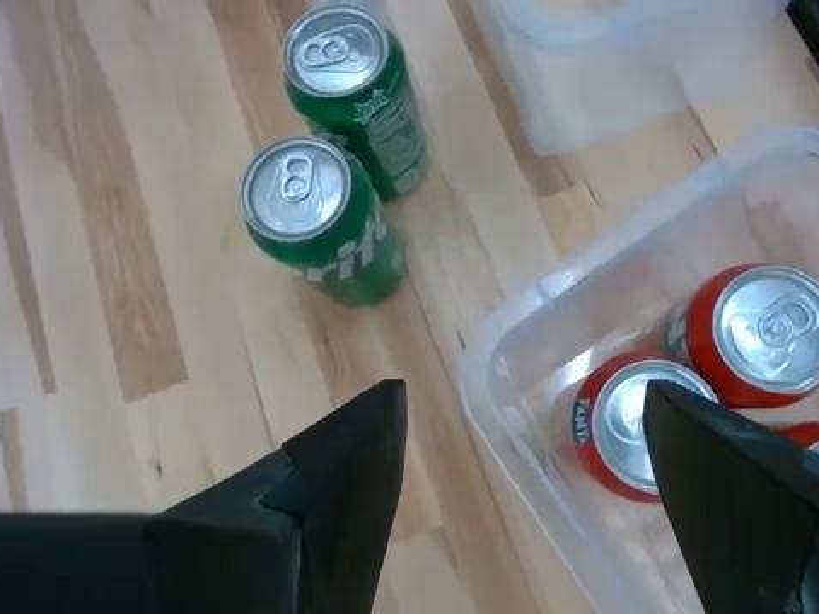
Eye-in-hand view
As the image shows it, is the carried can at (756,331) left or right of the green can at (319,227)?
right

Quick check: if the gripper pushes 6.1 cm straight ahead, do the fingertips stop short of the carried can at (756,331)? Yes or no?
yes

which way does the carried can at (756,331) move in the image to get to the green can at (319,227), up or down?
up

